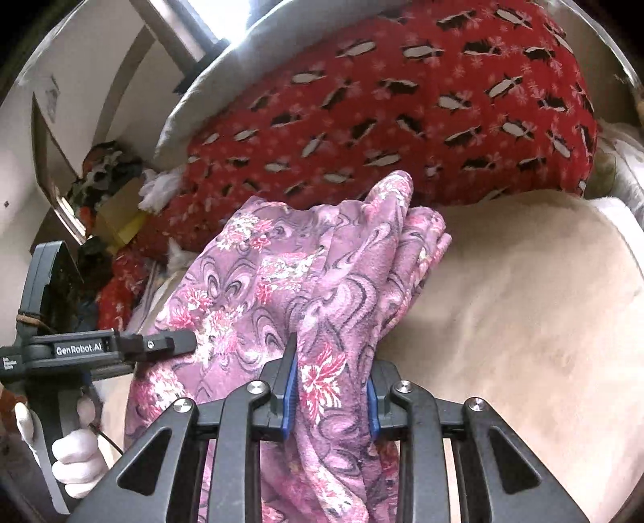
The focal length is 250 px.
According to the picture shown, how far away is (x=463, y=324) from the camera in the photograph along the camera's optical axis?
0.18 meters

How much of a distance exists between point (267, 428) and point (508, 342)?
0.18 meters

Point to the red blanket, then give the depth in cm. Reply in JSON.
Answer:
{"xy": [402, 101], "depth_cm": 24.7}

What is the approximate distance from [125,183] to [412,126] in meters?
1.08

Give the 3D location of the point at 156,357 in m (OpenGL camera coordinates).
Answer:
(-0.133, -0.064, -0.154)

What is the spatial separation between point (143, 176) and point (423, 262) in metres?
1.14

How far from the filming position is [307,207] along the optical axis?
0.43 meters

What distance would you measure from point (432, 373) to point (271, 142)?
0.39 m

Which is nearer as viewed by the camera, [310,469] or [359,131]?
[310,469]

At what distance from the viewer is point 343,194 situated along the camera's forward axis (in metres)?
0.39

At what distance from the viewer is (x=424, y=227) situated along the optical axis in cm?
13.0

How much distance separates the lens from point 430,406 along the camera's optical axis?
0.208 feet

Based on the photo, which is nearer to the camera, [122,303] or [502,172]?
[502,172]

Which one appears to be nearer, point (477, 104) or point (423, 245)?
point (423, 245)

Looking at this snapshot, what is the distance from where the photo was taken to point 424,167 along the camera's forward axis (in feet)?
1.00

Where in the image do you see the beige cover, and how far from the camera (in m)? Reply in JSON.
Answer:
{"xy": [523, 302], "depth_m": 0.160}

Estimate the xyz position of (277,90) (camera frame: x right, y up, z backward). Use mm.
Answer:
(-71, 269, -282)

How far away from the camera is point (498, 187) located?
275mm

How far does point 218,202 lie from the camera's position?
496 millimetres
